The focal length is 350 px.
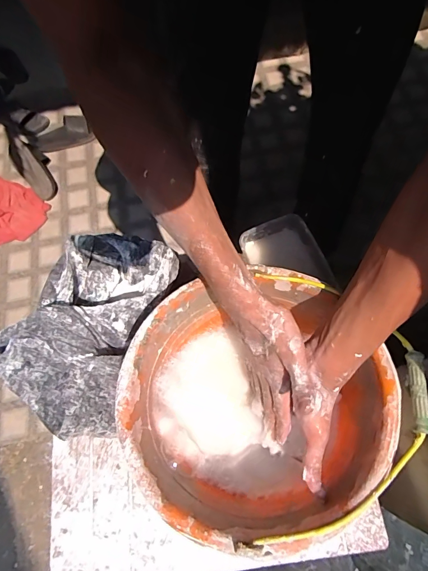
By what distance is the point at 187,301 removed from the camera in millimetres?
412

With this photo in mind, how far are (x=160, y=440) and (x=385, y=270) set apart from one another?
297mm

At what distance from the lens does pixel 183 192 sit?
0.313 metres

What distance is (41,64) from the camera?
1.441 metres

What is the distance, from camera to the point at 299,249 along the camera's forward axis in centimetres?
60.5

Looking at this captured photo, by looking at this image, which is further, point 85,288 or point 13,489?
point 13,489

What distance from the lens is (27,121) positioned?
1.344 m

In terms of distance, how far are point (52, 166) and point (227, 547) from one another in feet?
4.338

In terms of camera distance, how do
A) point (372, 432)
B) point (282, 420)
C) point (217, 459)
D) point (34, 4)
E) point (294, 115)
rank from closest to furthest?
point (34, 4)
point (372, 432)
point (282, 420)
point (217, 459)
point (294, 115)

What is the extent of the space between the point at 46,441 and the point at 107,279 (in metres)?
0.651

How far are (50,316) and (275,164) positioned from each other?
3.241 ft

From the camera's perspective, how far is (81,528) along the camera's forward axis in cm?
49.2

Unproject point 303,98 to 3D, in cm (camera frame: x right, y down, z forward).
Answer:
(34.2, -70.8, 132.4)

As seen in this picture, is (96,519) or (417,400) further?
(96,519)

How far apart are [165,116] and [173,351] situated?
0.888 ft

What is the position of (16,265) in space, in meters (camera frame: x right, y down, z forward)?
(-0.632, -0.064, 1.162)

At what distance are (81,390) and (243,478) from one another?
0.712 feet

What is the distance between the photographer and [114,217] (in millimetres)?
1208

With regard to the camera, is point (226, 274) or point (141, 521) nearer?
point (226, 274)

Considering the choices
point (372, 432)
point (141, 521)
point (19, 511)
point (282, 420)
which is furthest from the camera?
point (19, 511)

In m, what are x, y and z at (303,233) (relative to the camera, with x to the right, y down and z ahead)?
(0.150, -0.086, 0.580)

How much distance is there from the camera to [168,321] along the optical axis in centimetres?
41.0

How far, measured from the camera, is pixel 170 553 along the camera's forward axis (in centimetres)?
47.1
